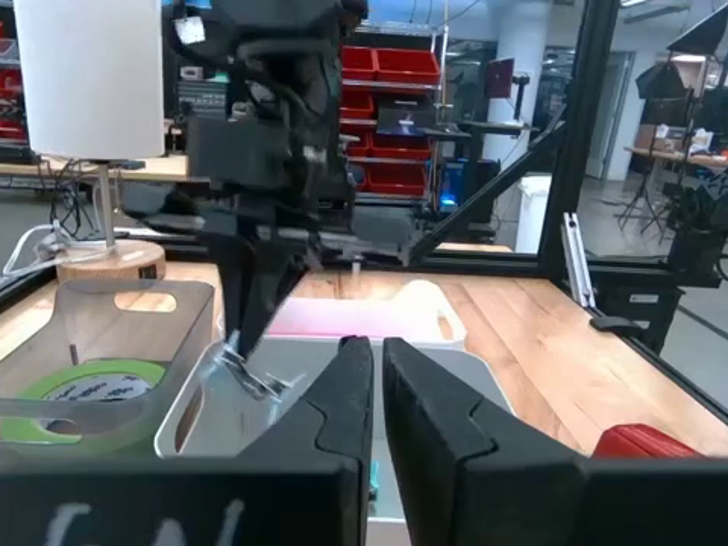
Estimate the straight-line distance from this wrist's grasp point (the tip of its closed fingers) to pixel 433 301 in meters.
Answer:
0.37

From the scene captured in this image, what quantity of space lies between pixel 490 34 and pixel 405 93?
838 millimetres

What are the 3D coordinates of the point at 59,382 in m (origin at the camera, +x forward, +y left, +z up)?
(0.366, 0.238, -0.086)

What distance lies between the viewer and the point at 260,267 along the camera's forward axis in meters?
0.29

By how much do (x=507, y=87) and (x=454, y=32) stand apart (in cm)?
107.1

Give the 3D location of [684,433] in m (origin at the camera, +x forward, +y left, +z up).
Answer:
(0.427, -0.270, -0.136)

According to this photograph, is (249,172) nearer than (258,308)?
Yes

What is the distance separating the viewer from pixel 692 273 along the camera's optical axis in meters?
0.82

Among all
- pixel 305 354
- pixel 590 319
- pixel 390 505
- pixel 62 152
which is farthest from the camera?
pixel 590 319

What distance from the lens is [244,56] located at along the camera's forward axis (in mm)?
255

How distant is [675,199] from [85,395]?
88.3 cm

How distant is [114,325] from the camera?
17.38 inches

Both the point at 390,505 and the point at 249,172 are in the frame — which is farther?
the point at 390,505

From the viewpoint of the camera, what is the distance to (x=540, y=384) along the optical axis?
1.582ft

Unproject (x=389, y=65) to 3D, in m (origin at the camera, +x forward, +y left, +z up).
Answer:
(4.439, -0.215, 1.858)

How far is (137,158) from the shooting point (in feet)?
1.91

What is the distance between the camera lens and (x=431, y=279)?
2.469 feet

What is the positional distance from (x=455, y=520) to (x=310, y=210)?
0.808 feet

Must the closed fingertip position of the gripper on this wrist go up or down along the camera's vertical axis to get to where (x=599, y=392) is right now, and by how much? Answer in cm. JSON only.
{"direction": "down", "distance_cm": 9.4}

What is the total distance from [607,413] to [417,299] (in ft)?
0.64

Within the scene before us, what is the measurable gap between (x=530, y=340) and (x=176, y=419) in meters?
0.42

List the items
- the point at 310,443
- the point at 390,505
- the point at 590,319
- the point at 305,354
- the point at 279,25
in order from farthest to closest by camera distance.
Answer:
the point at 590,319 > the point at 305,354 > the point at 390,505 > the point at 279,25 > the point at 310,443

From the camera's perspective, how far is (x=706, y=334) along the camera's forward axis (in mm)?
2764

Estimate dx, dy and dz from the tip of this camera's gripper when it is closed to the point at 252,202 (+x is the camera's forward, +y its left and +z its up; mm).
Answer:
(175, 69, 61)

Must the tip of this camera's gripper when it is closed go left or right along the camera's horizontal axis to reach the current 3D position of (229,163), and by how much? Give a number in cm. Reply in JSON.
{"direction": "left", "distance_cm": 7.1}

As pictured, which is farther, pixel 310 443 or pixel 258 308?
pixel 258 308

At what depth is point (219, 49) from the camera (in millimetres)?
254
